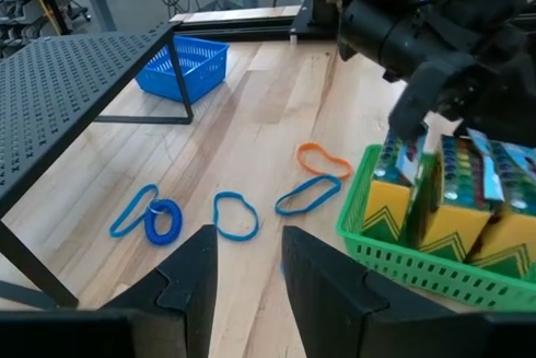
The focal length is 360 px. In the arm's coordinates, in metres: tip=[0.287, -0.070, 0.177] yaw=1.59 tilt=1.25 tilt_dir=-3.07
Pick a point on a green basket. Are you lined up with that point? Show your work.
Green basket: at (463, 283)
Where the gripper would land if it went straight down: below the picture
Error right in the picture ≈ 0.130 m
Error up in the picture ≈ 0.069 m
Picture right, in the arm's axes = (cos(yaw), sin(yaw)) = (cos(1.59), sin(1.59)) = (-0.019, 1.000)
Picture up, in the arm's axes = (-sin(yaw), cos(yaw)) = (-1.000, -0.019)
Move = error right × picture right + error up × picture up = 0.130 × (-0.019, 1.000) + 0.069 × (-1.000, -0.019) = (-0.071, 0.129) m
Target = tip + move = (0.287, -0.070) + (-0.071, 0.129) = (0.216, 0.059) m
Length of the move = √((-0.071)² + 0.129²) = 0.147 m
Lined up (within 0.02 m)? 0.147 ≥ 0.02, so no
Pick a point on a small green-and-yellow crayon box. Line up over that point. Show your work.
Small green-and-yellow crayon box: at (393, 183)
Where the gripper would land if it went straight down: below the picture
Error right in the picture ≈ 0.091 m
Error up in the picture ≈ 0.108 m
Picture right, in the arm's axes = (cos(yaw), sin(yaw)) = (cos(1.59), sin(1.59)) = (-0.019, 1.000)
Picture up, in the arm's axes = (-sin(yaw), cos(yaw)) = (-1.000, -0.019)
Move = error right × picture right + error up × picture up = 0.091 × (-0.019, 1.000) + 0.108 × (-1.000, -0.019) = (-0.110, 0.089) m
Target = tip + move = (0.287, -0.070) + (-0.110, 0.089) = (0.177, 0.019) m
Length of the move = √((-0.110)² + 0.089²) = 0.141 m
Lined up before moving (within 0.02 m)? 0.141 ≥ 0.02, so no
